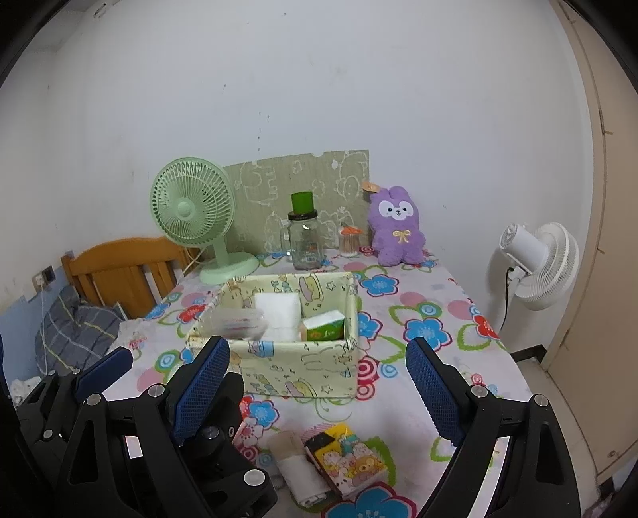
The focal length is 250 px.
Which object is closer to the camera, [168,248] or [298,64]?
[298,64]

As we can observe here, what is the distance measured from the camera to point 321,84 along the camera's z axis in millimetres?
526

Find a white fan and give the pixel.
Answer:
[538,263]

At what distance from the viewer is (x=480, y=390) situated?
0.065m

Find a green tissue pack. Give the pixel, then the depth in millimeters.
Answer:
[323,325], 288 millimeters

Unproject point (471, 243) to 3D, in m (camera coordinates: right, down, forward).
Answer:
(0.514, -0.100, 0.698)

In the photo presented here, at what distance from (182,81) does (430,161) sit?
0.805 m

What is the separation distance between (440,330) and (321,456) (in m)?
0.271

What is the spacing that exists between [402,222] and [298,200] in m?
0.257

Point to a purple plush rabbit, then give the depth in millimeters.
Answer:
[395,231], 568 millimeters

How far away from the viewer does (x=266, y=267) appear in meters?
0.655

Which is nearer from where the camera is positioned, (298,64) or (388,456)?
(388,456)

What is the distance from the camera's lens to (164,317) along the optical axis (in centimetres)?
47.0

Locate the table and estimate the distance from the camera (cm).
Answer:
[439, 303], 42.3 cm

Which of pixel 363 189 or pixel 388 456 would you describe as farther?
pixel 363 189

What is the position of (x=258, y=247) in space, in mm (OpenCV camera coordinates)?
(-181, -81, 750)

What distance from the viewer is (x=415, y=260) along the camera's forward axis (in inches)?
22.53

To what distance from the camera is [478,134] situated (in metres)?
0.545

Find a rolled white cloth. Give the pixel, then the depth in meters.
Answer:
(297, 464), 0.186 meters

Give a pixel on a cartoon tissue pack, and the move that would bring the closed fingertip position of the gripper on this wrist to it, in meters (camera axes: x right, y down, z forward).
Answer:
[351,458], offset (0.031, 0.136, 0.050)

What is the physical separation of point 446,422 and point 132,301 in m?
1.153

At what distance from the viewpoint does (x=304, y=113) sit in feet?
1.868

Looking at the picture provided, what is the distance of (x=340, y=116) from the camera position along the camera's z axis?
568 mm
